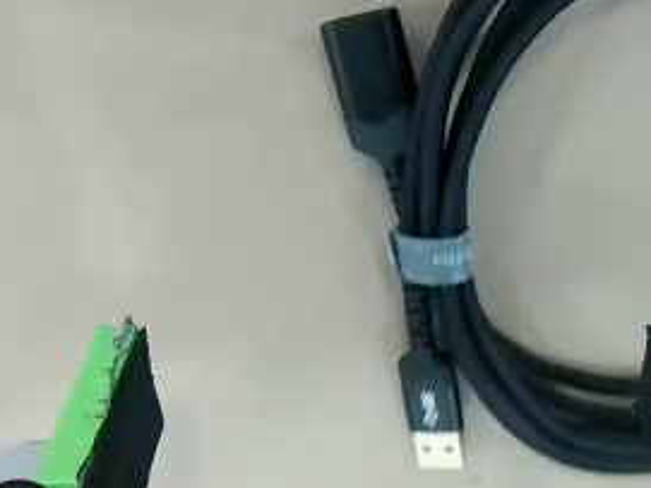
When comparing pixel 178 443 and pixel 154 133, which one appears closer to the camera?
pixel 154 133

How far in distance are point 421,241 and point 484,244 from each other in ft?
0.079

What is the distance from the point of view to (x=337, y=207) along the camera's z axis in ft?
0.685

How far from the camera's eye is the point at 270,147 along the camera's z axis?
205 millimetres

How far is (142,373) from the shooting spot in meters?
0.142

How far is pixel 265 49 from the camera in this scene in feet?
0.649

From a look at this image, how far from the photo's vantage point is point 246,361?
0.731 ft

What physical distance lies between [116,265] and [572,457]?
12.6cm

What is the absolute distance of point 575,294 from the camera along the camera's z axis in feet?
0.697

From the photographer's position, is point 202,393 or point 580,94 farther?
point 202,393

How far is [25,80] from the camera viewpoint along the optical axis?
20.3 centimetres

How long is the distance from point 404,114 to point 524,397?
2.98 inches

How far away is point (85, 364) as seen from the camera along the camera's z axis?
13.3 cm

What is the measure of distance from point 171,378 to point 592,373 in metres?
0.110

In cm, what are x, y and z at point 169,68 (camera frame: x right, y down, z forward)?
(-3.7, -4.1, 20.1)

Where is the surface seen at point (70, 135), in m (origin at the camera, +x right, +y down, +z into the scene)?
(-0.063, -0.026, 0.207)

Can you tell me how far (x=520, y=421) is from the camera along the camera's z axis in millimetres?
211

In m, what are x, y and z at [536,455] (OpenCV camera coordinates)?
(0.057, 0.058, 0.228)
